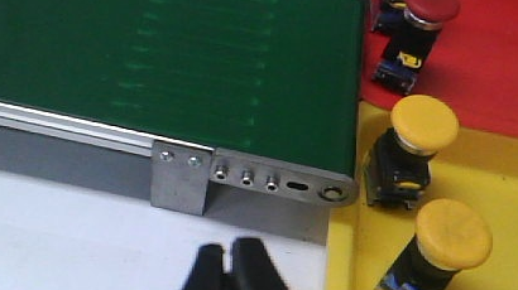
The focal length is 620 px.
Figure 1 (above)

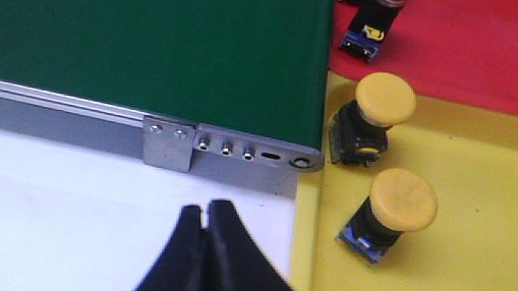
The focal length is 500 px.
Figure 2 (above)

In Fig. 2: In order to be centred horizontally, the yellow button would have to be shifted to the left.
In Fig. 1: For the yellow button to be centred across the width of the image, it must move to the left.
